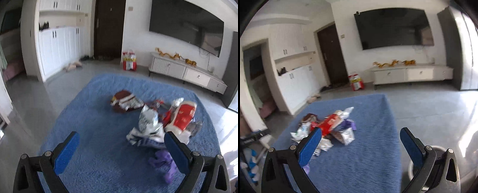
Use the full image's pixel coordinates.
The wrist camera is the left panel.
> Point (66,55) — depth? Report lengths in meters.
In this image, the depth of point (66,55) is roughly 1.89m.
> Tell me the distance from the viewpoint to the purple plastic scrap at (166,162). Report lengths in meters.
In this image, the depth of the purple plastic scrap at (166,162) is roughly 0.18m.
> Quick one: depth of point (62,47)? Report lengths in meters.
Measured from the camera, point (62,47) is 1.68m away.
